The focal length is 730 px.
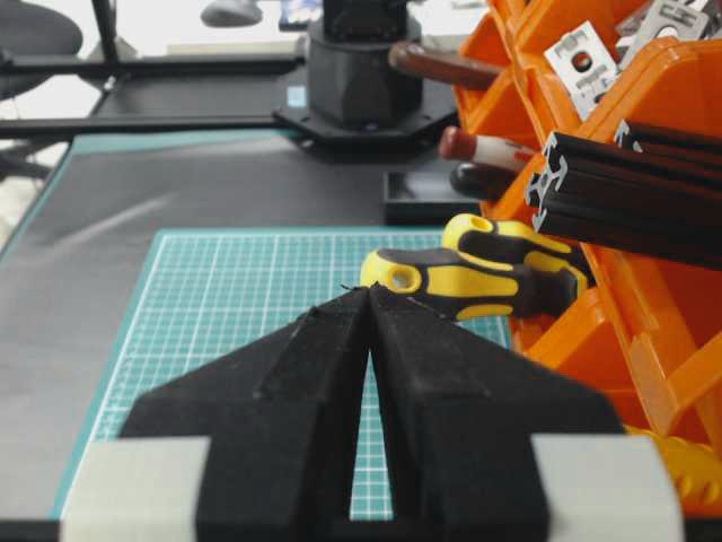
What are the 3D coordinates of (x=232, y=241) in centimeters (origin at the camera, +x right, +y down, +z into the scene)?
(-10.6, -3.4, 62.2)

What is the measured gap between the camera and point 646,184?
176mm

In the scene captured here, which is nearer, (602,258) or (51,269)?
(602,258)

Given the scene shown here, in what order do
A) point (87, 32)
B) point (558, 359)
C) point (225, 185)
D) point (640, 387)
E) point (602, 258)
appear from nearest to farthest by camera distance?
point (640, 387) → point (602, 258) → point (558, 359) → point (225, 185) → point (87, 32)

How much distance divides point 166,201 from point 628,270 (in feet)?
1.787

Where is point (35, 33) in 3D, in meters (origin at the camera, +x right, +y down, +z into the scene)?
(-0.736, -0.567, 1.675)

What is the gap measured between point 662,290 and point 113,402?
396mm

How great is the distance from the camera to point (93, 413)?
484mm

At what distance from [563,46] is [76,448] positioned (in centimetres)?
37.0

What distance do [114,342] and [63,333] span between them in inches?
1.64

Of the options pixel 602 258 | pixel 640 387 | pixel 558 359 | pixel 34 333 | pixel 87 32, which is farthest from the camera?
pixel 87 32

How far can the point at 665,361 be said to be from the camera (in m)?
0.166

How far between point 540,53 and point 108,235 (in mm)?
444

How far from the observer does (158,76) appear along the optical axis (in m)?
0.880

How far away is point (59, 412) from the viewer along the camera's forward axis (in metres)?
0.485

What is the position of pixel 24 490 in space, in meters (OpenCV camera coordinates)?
(-0.200, 0.126, 0.440)

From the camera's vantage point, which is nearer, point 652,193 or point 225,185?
point 652,193

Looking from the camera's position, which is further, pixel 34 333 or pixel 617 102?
pixel 34 333

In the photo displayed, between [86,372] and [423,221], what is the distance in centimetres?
29.9

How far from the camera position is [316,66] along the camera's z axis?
29.04 inches

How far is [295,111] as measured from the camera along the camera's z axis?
767 millimetres

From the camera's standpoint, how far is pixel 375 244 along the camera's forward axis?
2.025 ft

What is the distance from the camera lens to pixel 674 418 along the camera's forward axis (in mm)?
157
